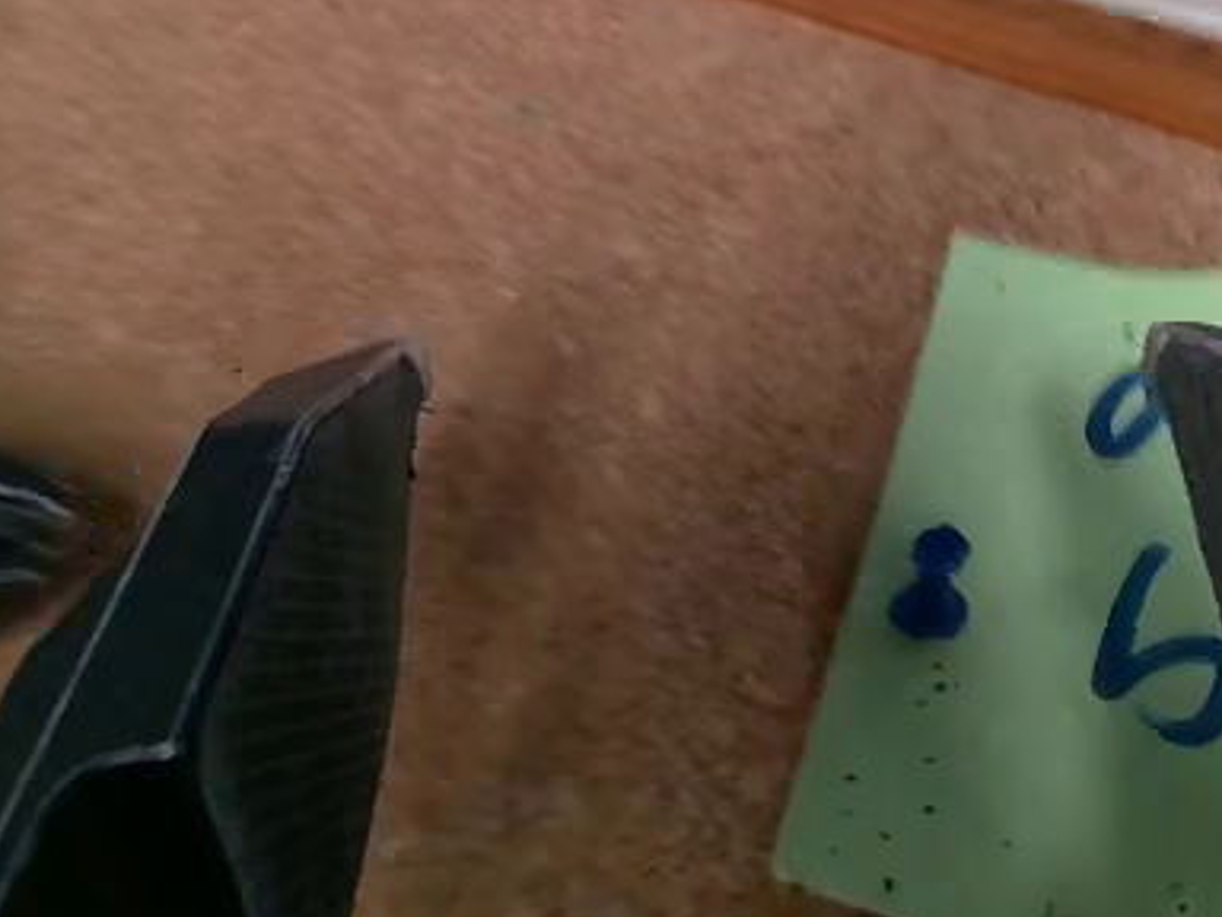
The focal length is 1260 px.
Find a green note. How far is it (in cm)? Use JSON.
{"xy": [978, 800], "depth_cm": 11.4}
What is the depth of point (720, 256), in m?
0.160
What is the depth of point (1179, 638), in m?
0.121
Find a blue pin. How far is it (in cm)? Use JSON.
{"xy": [927, 609], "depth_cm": 12.5}
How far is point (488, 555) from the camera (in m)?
0.136
